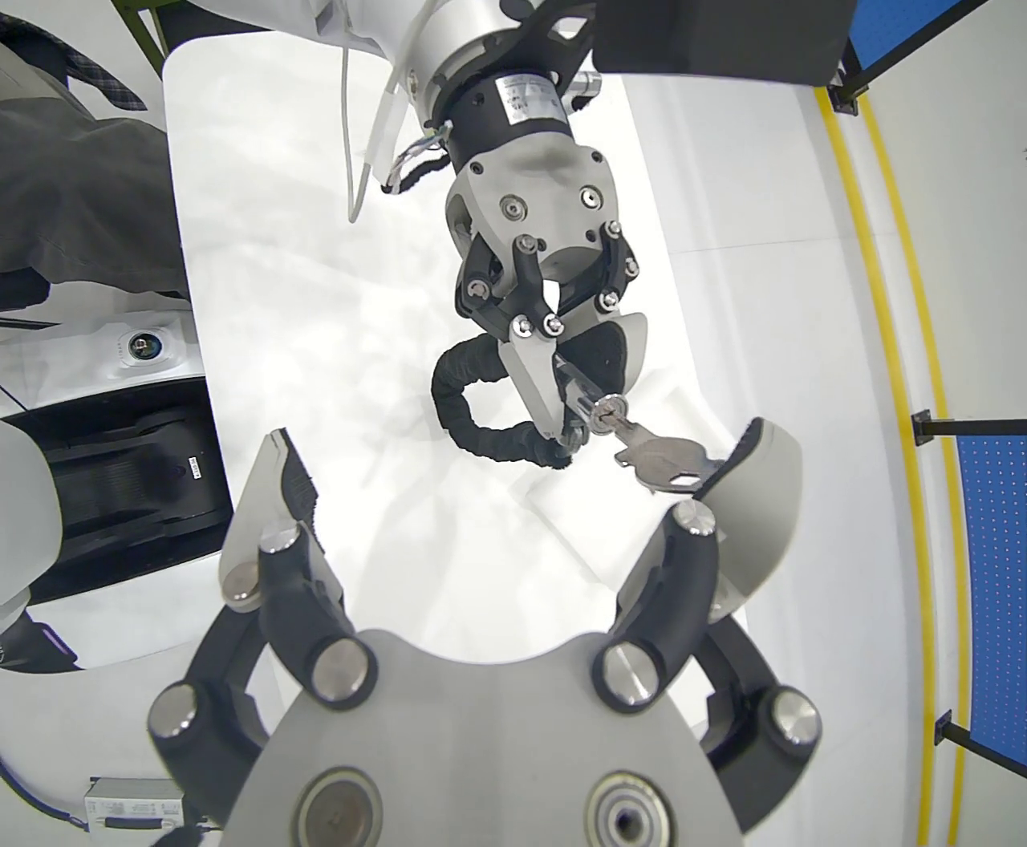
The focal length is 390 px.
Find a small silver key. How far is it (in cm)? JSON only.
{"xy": [661, 459], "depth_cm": 12.4}
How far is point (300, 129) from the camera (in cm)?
43.4
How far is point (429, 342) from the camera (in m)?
0.46
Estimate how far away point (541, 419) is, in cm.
17.1
